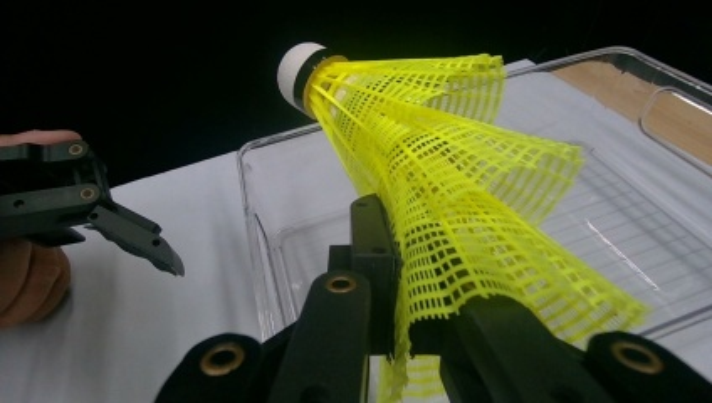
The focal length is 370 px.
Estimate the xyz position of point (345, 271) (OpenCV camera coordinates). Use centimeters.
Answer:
(-0.2, 1.4, 7.5)

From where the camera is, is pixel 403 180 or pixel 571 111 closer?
pixel 403 180

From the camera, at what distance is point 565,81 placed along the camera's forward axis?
0.35m

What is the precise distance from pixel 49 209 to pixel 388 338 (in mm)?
148

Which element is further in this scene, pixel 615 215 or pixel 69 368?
pixel 615 215

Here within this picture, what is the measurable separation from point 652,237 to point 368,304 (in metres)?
0.24

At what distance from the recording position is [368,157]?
112 millimetres

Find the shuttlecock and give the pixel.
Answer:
[445, 177]

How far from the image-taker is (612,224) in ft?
0.77

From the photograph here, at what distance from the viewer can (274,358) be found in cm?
6.2

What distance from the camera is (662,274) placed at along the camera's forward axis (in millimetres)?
208

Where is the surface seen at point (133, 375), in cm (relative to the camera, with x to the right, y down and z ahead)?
(-12.0, 9.4, 19.6)

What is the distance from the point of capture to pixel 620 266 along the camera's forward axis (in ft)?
0.70

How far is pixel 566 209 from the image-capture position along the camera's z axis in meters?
0.25

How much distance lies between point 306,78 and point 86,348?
199 mm

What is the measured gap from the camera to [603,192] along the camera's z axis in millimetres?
253

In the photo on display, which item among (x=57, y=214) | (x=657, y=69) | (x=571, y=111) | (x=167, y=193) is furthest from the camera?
(x=571, y=111)

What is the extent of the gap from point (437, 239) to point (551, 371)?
0.110ft
